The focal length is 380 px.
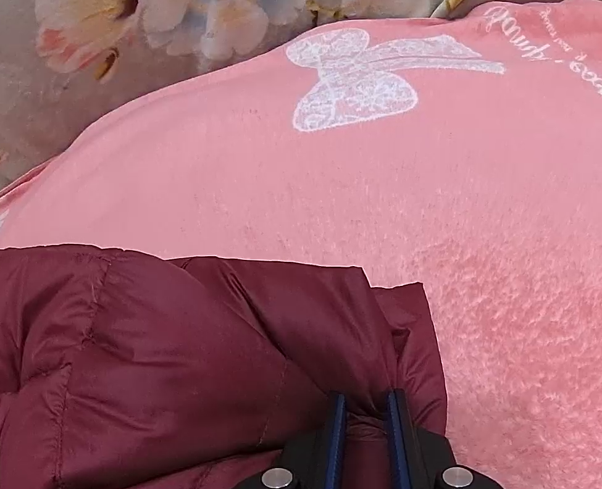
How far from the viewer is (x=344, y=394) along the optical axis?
0.107 metres

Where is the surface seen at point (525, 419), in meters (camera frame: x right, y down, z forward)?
(0.073, 0.056, 0.100)

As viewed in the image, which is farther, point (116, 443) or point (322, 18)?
point (322, 18)

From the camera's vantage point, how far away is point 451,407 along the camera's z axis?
0.374 ft

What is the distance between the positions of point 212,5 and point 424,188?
0.425m

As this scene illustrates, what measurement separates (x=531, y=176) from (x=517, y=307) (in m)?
0.098

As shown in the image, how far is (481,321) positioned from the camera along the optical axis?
0.135 m

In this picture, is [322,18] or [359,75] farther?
[322,18]

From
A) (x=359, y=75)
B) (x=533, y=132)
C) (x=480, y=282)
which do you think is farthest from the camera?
(x=359, y=75)

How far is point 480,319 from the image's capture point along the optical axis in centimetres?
13.6

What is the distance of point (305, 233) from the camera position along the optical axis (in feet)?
0.686

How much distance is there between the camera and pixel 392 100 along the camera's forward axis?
29.9 cm

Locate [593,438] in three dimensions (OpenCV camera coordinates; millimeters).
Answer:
(94, 60, 85)

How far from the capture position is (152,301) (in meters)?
0.107

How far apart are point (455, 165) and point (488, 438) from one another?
0.163 metres

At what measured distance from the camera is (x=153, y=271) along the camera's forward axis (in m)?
0.113

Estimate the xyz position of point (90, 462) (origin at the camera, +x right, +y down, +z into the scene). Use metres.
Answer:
(-0.060, 0.053, 0.079)

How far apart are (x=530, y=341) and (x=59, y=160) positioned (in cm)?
62.0

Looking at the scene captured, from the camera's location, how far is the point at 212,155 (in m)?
0.321

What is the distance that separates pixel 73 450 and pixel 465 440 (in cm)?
12.0

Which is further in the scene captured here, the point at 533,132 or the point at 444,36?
the point at 444,36

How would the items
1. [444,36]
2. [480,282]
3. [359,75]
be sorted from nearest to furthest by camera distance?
[480,282] < [359,75] < [444,36]

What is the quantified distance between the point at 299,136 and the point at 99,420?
25.5cm
